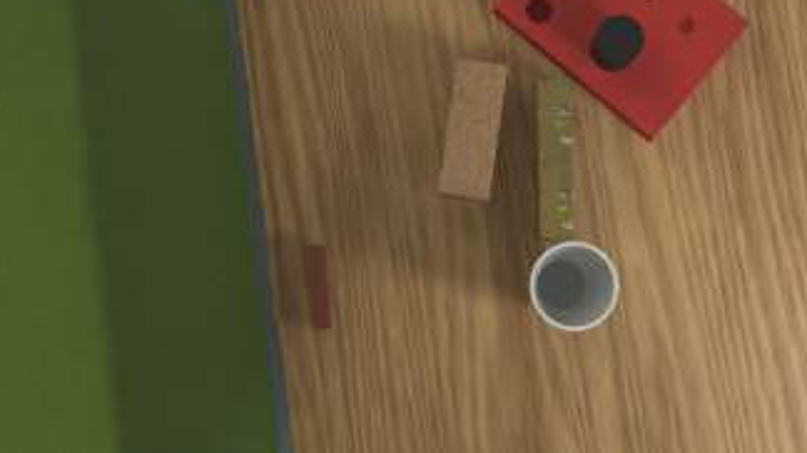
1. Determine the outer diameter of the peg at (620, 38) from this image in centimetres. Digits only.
3.9
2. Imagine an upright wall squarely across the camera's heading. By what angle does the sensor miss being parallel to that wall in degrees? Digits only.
86
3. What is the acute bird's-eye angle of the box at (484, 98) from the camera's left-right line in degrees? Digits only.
82
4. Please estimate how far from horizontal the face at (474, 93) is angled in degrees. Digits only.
0
